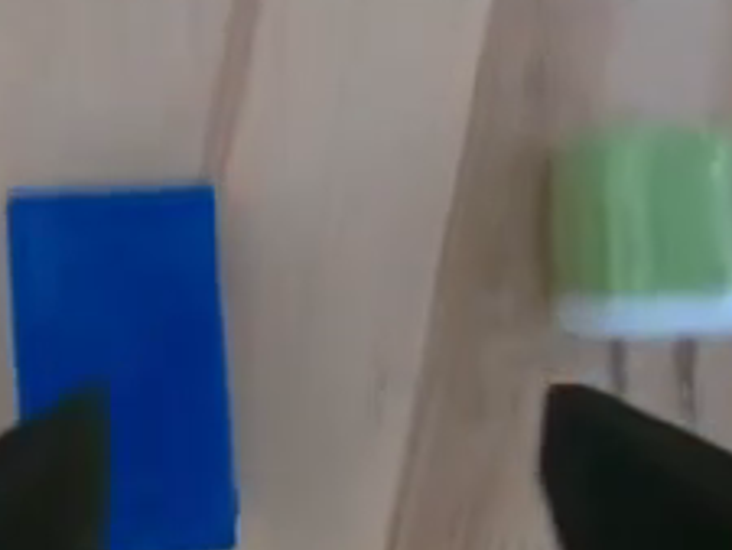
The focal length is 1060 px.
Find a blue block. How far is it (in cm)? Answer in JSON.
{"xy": [118, 271], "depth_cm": 16.9}
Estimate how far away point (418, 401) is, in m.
0.193
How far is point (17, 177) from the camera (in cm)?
18.8
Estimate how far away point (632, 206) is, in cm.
17.0
